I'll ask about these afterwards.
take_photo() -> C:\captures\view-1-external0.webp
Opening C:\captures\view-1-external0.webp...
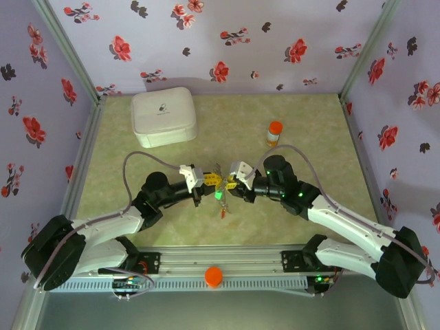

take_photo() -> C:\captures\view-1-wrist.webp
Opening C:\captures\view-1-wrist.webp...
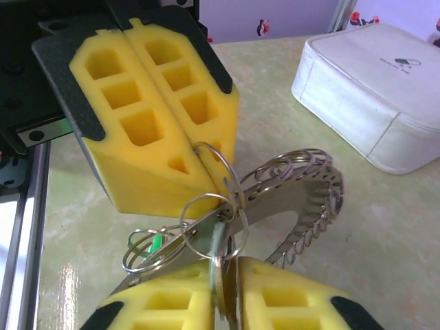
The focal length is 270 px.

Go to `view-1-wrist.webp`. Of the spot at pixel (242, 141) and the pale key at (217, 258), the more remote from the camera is the spot at pixel (242, 141).
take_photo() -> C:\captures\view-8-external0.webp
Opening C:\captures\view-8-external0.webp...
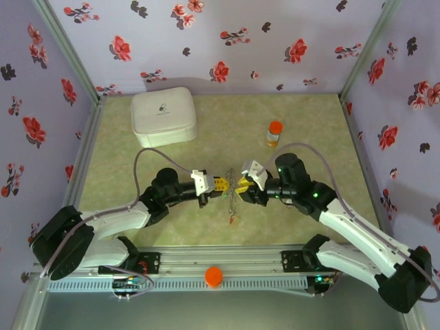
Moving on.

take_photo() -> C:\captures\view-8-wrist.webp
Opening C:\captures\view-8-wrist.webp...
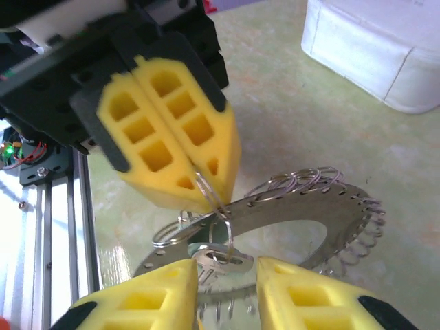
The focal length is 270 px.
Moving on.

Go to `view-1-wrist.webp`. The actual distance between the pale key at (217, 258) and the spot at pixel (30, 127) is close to 10 centimeters.
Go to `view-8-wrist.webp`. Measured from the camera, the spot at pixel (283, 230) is 30 centimeters away.
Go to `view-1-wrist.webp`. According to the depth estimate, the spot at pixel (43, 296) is 25 centimeters from the camera.
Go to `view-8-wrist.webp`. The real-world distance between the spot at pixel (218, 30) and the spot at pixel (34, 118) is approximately 52 centimeters.
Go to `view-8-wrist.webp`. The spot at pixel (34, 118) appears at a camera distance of 12 centimeters.
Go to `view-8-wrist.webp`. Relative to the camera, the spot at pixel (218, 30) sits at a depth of 56 centimeters.
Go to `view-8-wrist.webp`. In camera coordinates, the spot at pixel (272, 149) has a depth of 37 centimeters.
